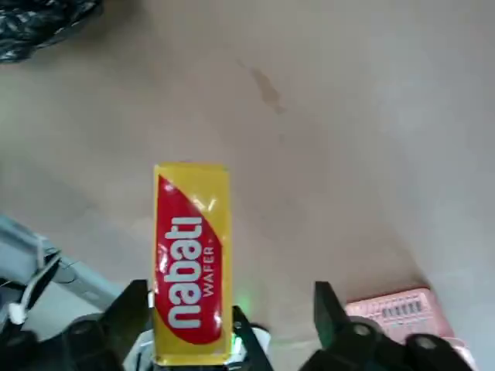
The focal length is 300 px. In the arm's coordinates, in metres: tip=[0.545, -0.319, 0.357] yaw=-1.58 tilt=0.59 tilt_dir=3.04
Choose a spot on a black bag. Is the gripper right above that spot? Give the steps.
Black bag: at (33, 25)
Where the gripper would land: (233, 286)
Gap right in the image ≈ -0.291 m
Gap up in the image ≈ 0.052 m
Image right, in the arm's axes = (cos(yaw), sin(yaw)) = (cos(-1.58), sin(-1.58)) = (-0.009, -1.000)
Image up, in the arm's axes = (-sin(yaw), cos(yaw)) = (1.000, -0.009)
Move = gap right · image right + gap up · image up = -0.291 · (-0.009, -1.000) + 0.052 · (1.000, -0.009) = (0.055, 0.291) m
Goal = tip + move = (0.545, -0.319) + (0.055, 0.291) = (0.600, -0.028) m
Length of the move = √(0.055² + 0.291²) = 0.296 m
Lined up (within 0.02 m)? 0.296 ≥ 0.02, so no
